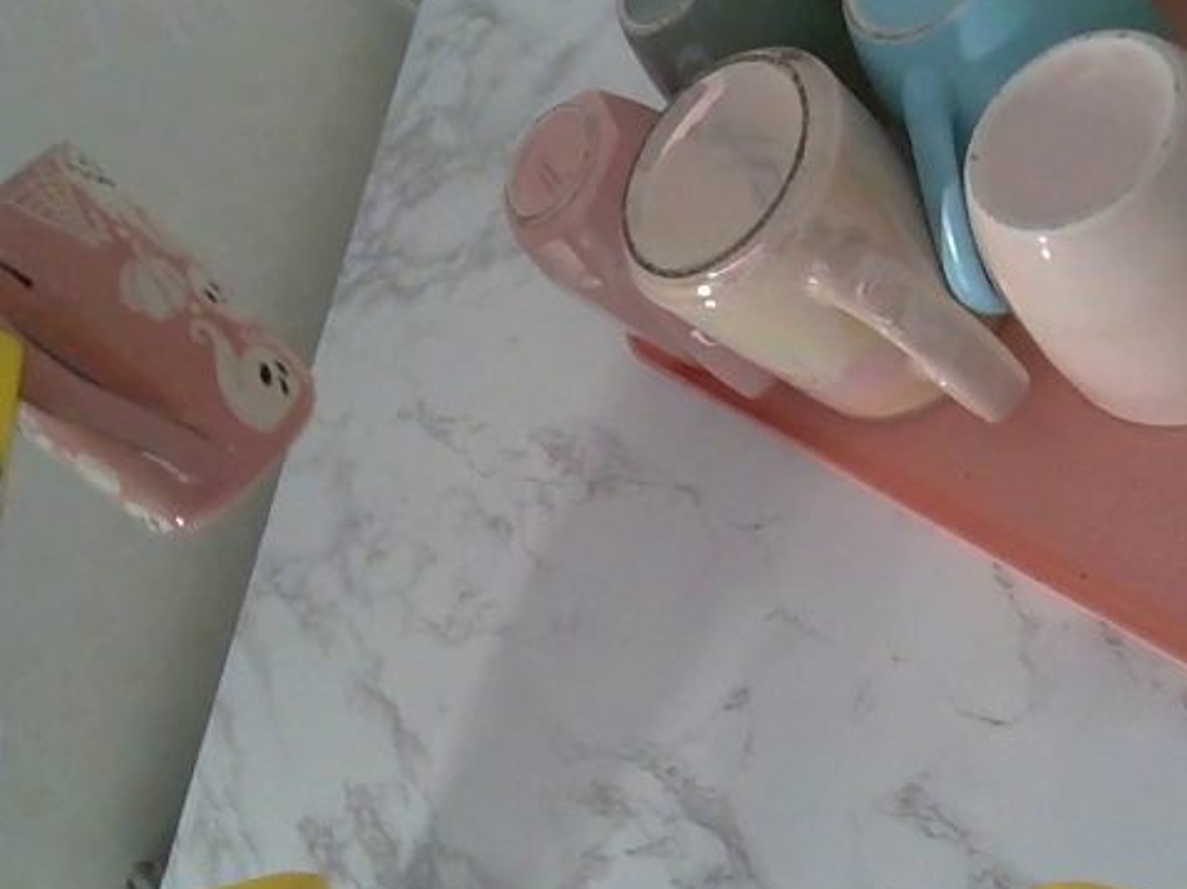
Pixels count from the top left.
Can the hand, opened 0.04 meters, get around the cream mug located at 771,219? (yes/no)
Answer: no
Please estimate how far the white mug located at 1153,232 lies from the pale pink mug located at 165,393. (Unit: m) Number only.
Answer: 0.291
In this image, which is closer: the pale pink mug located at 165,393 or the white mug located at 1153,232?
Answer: white mug
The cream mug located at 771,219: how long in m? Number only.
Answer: 0.132
